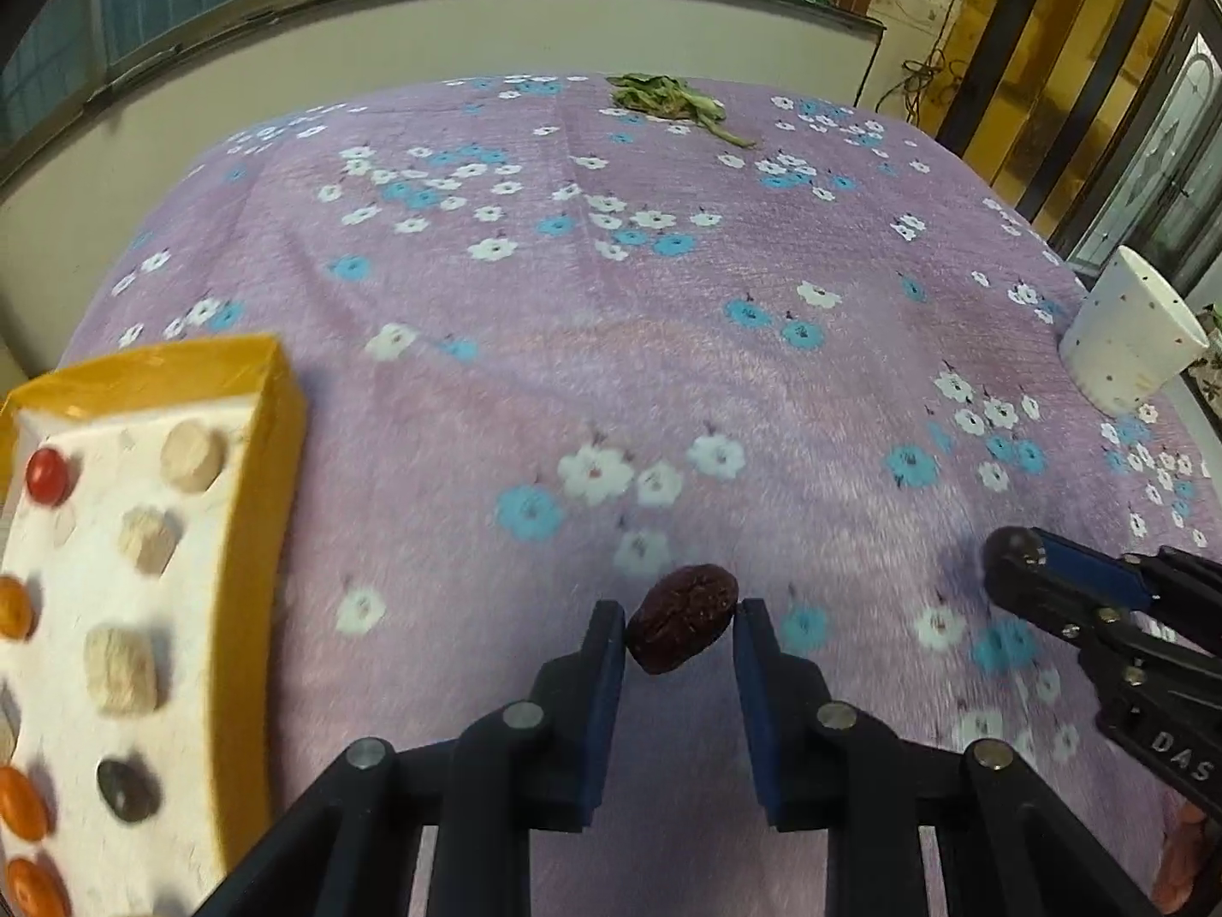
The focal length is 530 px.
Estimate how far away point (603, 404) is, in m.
0.211
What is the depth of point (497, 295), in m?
0.236
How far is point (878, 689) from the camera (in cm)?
16.8
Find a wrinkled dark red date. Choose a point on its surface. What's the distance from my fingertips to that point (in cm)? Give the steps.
Where the fingertips would meet: at (674, 615), depth ≈ 13.1 cm
Wrinkled dark red date: at (682, 616), depth ≈ 11.3 cm
Ahead = object depth - fingertip depth = 11.3 - 13.1 = -1.8 cm
Right of the fingertips ≈ 0.2 cm
Down from the fingertips ≈ -0.4 cm
Straight-line distance = √(ahead² + right² + down²) = √((-1.8)² + 0.2² + (-0.4)²) = 1.9 cm
